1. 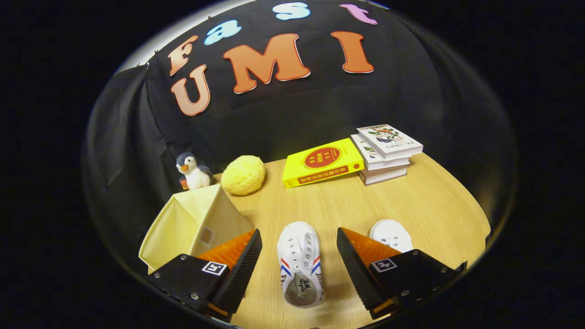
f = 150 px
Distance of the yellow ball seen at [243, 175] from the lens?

~45.1 cm

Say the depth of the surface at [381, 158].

~38.0 cm

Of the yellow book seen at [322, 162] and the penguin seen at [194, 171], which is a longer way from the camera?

the penguin

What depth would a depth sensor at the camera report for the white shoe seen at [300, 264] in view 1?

~19.1 cm

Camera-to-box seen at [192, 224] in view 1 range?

~34.1 cm

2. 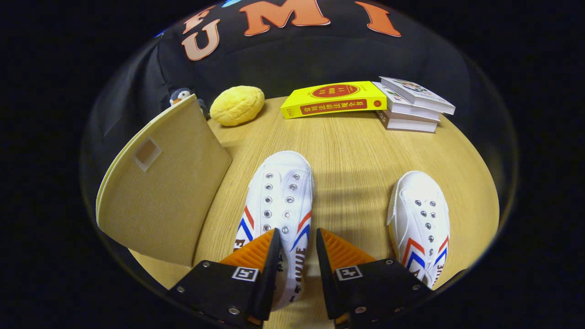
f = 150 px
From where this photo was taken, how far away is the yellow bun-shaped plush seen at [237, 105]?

~33.6 cm

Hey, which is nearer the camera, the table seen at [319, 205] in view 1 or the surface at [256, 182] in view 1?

the table seen at [319, 205] in view 1

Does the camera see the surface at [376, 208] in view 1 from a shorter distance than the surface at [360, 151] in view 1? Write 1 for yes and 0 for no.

1

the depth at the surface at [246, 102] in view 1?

~60.2 cm

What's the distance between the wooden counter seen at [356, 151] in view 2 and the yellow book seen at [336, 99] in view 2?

~15.2 cm

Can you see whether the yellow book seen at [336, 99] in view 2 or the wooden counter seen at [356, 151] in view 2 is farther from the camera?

the yellow book

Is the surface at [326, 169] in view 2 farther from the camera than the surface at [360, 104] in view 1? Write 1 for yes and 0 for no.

0

